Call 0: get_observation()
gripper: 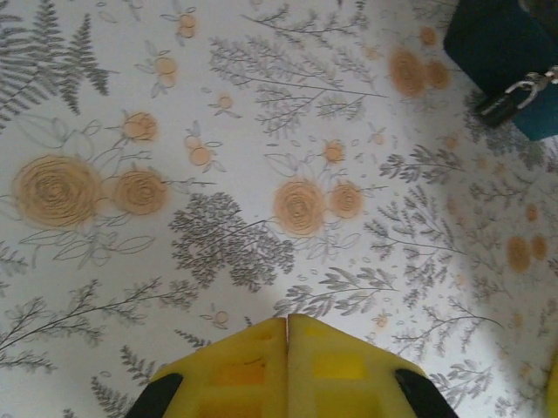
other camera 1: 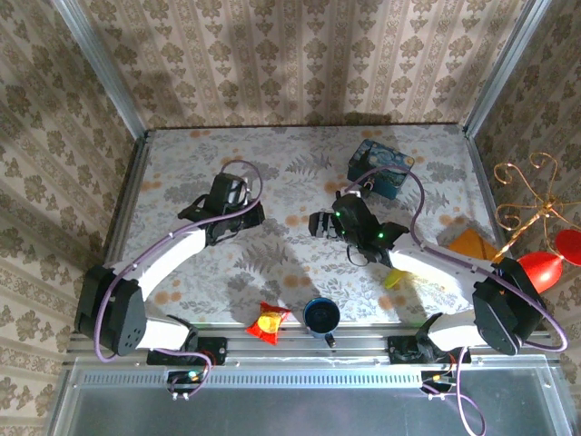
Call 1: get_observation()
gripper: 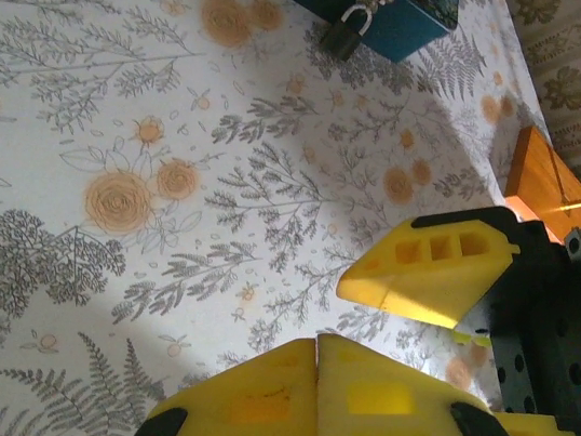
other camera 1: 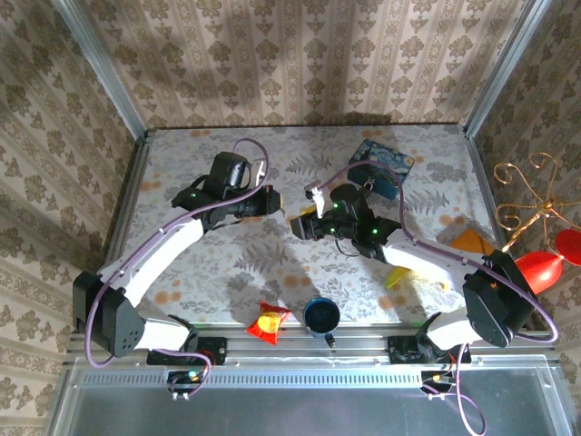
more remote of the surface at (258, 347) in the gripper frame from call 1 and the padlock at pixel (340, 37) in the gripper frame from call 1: the padlock at pixel (340, 37) in the gripper frame from call 1
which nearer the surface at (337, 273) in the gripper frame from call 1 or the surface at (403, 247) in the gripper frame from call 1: the surface at (403, 247) in the gripper frame from call 1
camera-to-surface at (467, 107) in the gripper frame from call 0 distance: 34.4 cm
